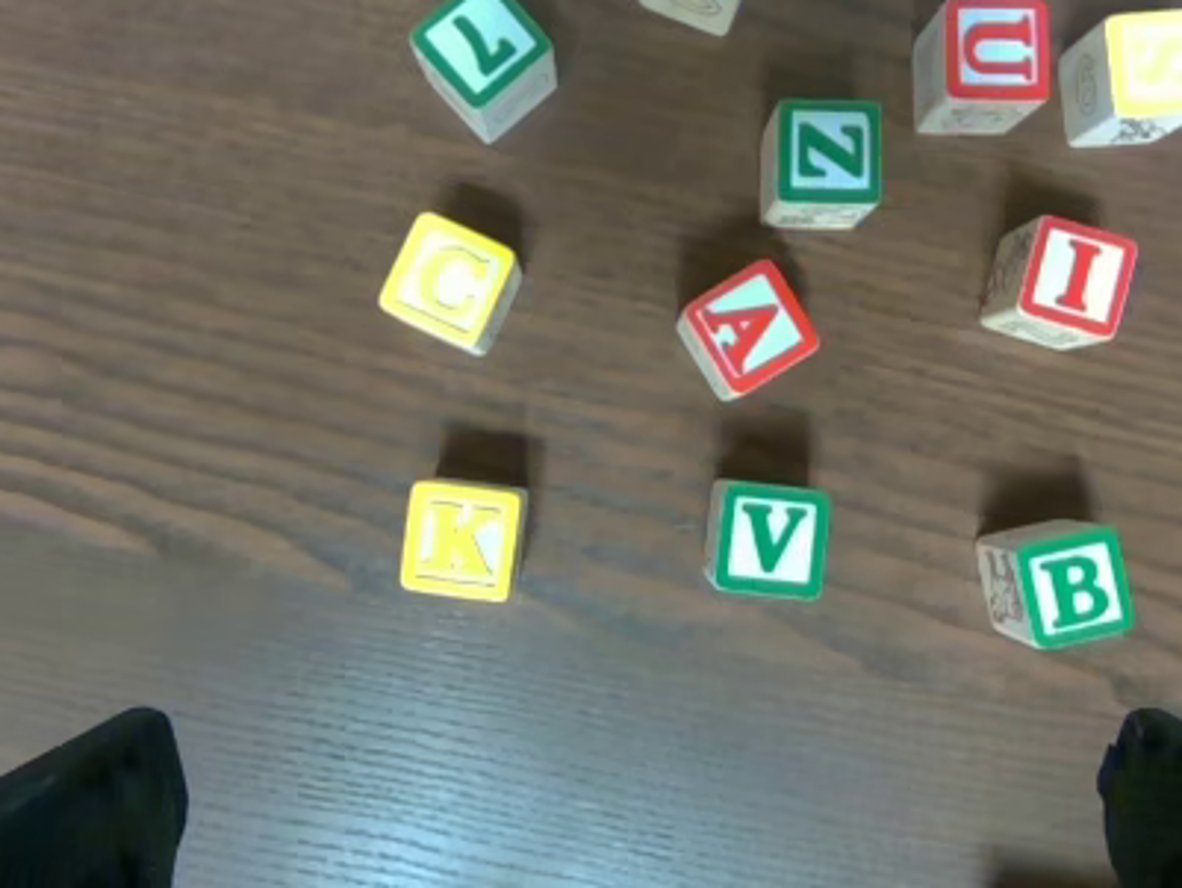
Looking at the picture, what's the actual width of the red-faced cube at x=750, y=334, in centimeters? 3.2 cm.
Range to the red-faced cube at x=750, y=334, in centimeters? 26.7 cm.
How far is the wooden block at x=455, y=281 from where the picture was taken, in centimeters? 26.4 cm.
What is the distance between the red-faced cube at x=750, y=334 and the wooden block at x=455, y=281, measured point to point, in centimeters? 8.3 cm.
